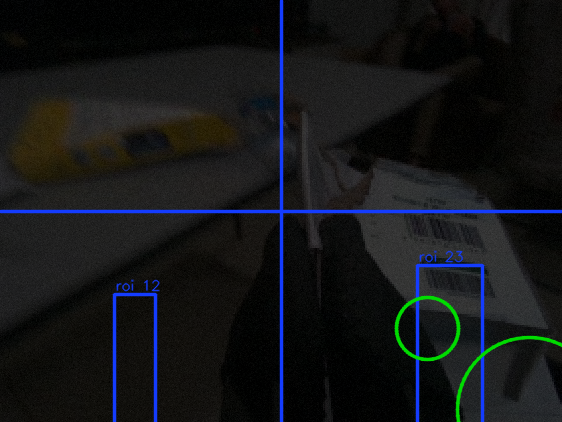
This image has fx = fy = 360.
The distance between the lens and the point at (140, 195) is 303 millimetres.
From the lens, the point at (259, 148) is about 349 millimetres away.
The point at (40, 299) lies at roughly 211 millimetres from the camera.
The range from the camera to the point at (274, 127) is 357 millimetres.
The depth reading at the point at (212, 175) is 336 millimetres.
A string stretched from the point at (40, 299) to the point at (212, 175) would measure 171 millimetres.
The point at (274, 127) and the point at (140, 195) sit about 144 millimetres from each other.
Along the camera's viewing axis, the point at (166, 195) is 305 millimetres out.
